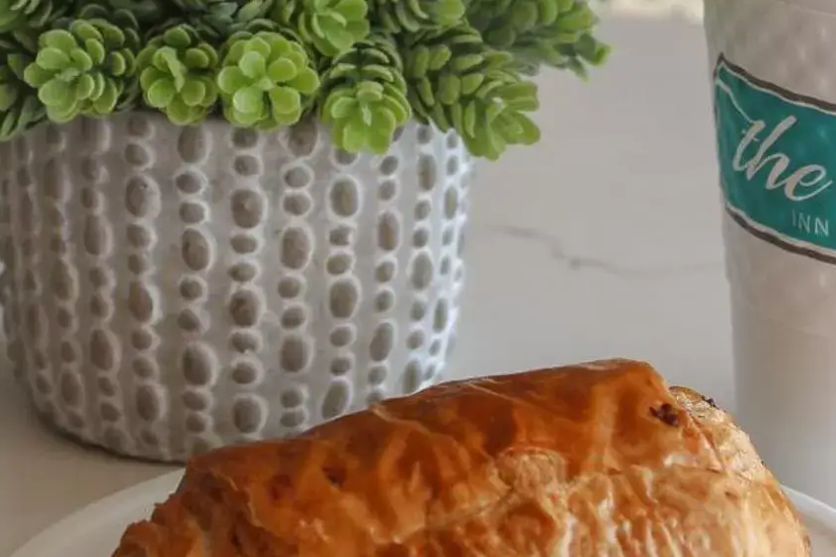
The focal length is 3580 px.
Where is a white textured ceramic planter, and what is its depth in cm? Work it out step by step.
Pixel: (223, 277)
Edge pixels: (1, 288), (458, 265)
Apparent span = sqrt((458 - 1)^2 + (288 - 265)^2) = 458 px
Physical span: about 9.6 cm
Depth = focal length * physical span / apparent span = 3580 * 9.6 / 458 = 75.0 cm
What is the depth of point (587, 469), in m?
0.653
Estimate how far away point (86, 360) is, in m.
0.756
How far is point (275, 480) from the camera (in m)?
0.641
